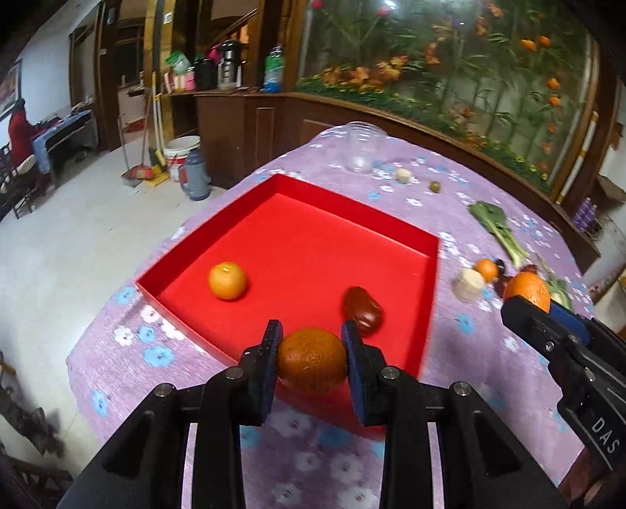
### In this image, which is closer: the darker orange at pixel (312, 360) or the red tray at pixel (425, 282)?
the darker orange

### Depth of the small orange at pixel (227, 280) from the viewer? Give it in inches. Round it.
7 in

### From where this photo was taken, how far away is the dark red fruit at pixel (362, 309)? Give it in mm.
189 mm

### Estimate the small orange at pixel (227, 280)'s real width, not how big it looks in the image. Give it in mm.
34 mm

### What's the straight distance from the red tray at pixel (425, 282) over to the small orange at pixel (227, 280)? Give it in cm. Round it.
21 cm

